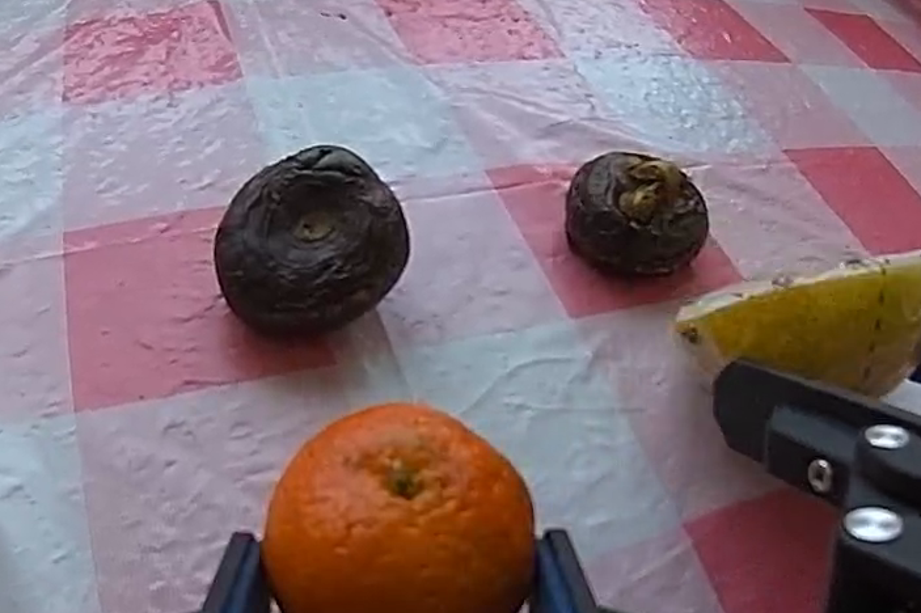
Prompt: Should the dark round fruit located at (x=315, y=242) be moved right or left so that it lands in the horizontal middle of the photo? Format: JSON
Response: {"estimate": "right"}

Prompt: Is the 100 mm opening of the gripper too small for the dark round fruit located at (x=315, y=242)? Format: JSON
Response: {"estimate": false}

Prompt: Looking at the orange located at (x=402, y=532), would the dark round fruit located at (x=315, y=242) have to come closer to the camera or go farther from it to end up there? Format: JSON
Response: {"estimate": "closer"}

